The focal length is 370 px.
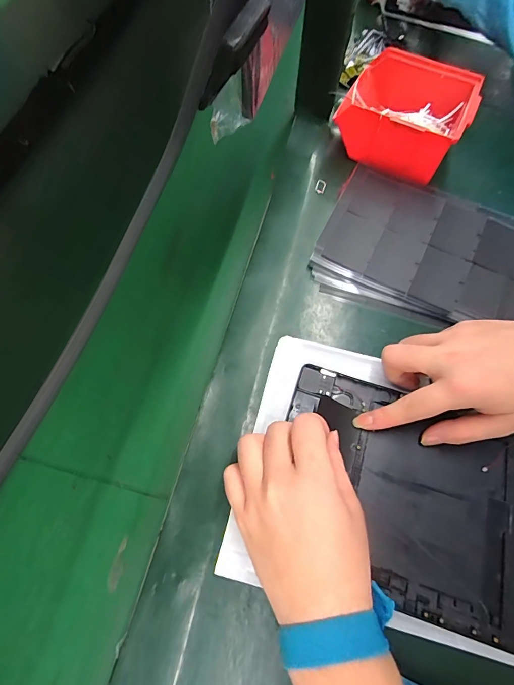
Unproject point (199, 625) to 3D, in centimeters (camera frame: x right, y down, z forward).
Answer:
(-3.9, 19.1, 24.8)

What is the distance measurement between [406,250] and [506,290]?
0.10m

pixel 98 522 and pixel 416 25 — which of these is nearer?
pixel 98 522

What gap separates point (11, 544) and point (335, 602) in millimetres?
238

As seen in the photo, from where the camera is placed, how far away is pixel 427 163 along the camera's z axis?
40.0 cm

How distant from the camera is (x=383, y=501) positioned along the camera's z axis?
0.28m

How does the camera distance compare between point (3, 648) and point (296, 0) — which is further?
point (296, 0)

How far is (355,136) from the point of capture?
0.41 m

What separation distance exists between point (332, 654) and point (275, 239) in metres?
0.34

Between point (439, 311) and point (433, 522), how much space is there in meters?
0.18

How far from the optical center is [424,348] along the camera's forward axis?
29.3 centimetres

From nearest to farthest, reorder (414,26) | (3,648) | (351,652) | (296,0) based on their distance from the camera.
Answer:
(351,652)
(3,648)
(296,0)
(414,26)

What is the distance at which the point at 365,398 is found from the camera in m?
0.32

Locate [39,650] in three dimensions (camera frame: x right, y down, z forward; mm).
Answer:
(-146, 207, 247)

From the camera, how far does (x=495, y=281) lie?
1.190 ft

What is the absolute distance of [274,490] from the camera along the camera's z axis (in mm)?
226

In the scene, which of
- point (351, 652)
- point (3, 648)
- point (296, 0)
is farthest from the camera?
point (296, 0)

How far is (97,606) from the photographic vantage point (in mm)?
257

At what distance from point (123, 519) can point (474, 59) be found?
0.73 metres

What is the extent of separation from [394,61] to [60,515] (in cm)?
57.3

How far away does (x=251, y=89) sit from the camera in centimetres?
21.0

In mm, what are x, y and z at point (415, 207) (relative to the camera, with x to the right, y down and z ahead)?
(173, -148, 401)

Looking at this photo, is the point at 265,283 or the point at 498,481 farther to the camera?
the point at 265,283
